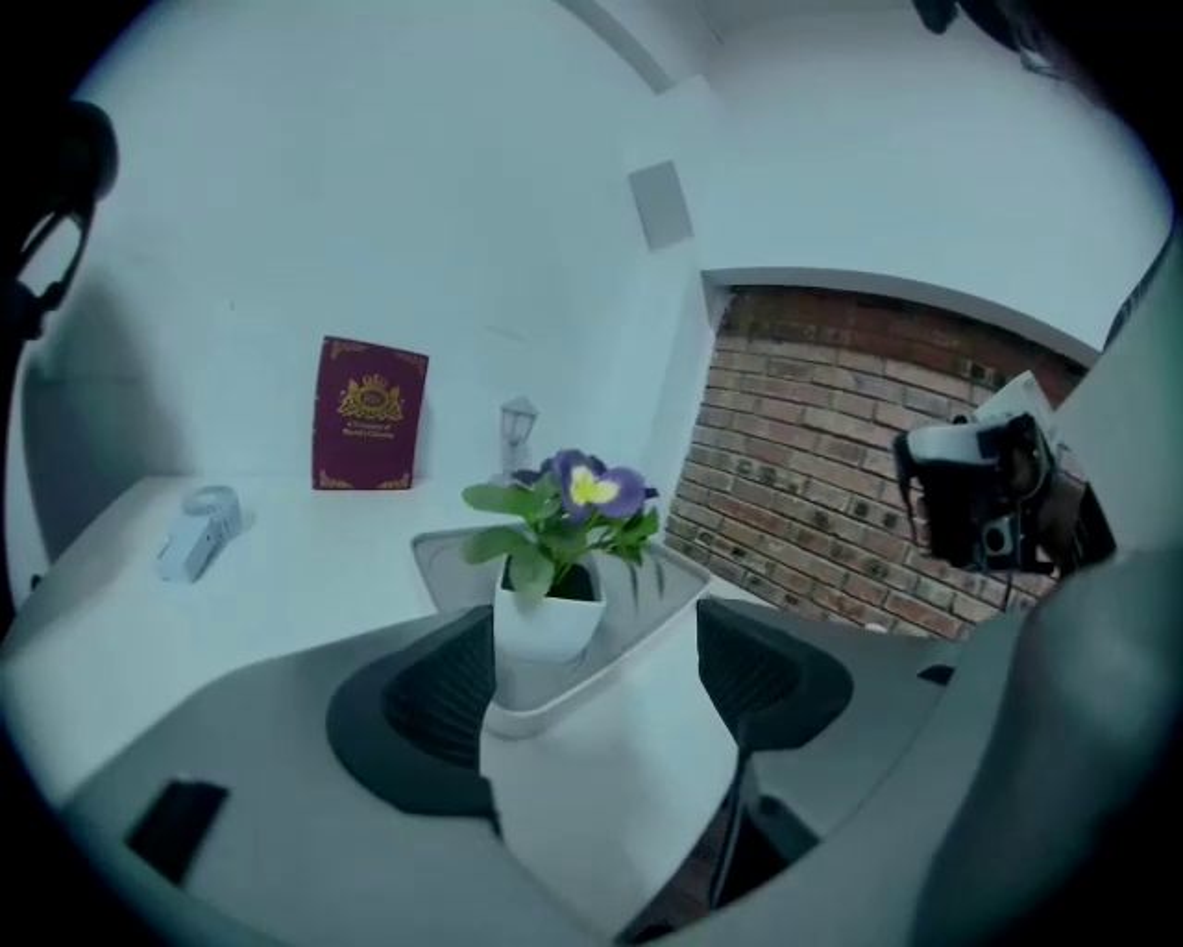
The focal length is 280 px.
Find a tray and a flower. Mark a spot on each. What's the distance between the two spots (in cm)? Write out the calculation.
Tray: pixel (536, 696), depth ≈ 14.2 cm
Flower: pixel (594, 489), depth ≈ 15.5 cm
Gap across the image ≈ 13.3 cm
Depth gap = 15.5 − 14.2 = 1.3 cm
Distance = √(gap across the image² + depth gap²) = √(13.3² + 1.3²) = 13.4 cm
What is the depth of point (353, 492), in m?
0.346
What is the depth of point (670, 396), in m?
0.700
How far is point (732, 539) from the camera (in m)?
0.718
